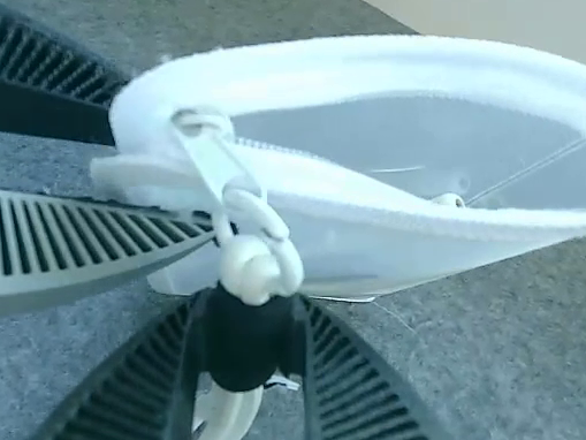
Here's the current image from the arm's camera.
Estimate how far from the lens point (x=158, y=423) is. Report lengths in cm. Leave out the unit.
8.4
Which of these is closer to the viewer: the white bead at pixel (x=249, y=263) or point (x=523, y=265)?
white bead at pixel (x=249, y=263)
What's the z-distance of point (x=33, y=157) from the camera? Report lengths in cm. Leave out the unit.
33.2
